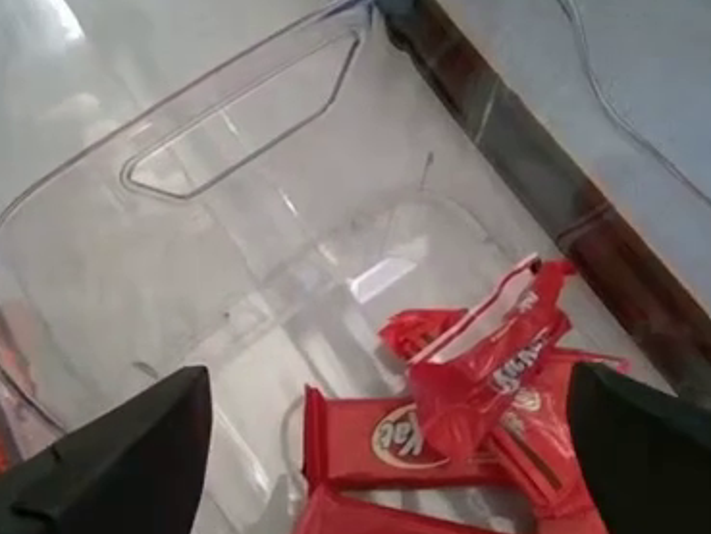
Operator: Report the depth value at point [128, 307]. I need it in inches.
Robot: ~9.4 in
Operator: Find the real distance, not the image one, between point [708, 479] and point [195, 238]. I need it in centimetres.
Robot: ~21.1 cm
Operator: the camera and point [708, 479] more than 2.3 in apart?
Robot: yes
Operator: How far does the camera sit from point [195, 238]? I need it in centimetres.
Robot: ~25.2 cm
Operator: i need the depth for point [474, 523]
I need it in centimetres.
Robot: ~21.1 cm
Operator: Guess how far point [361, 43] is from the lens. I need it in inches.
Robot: ~11.6 in
